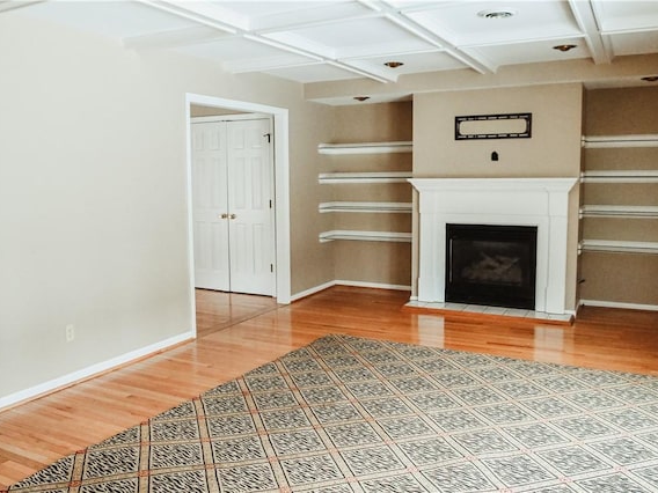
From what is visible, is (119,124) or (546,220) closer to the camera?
(119,124)

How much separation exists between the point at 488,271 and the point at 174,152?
3.19 meters

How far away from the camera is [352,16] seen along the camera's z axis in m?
3.73

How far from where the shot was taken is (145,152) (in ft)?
15.3

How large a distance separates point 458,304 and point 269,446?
3.44m

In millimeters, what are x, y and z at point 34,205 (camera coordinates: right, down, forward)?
(-1828, -255, 3845)

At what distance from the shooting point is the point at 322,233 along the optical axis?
23.9ft

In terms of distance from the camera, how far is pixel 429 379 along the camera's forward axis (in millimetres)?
4203

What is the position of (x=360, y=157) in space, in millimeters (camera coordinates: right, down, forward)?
(378, -1053, 7389)

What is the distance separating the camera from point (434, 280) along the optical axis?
20.8 ft

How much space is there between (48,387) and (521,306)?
13.6ft

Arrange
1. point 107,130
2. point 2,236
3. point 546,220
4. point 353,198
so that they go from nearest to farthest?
point 2,236, point 107,130, point 546,220, point 353,198

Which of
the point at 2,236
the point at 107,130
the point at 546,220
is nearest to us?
the point at 2,236

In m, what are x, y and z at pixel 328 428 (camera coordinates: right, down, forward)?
(0.00, 1.00, 3.40)

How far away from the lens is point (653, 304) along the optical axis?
6.16 metres

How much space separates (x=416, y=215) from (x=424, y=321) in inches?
47.2

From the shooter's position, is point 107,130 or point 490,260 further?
point 490,260

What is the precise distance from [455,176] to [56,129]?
147 inches

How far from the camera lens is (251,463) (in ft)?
9.86

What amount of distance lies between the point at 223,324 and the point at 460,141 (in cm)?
290

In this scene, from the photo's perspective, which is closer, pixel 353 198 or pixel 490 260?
pixel 490 260

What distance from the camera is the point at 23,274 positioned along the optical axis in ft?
12.5

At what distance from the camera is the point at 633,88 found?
5.99 meters
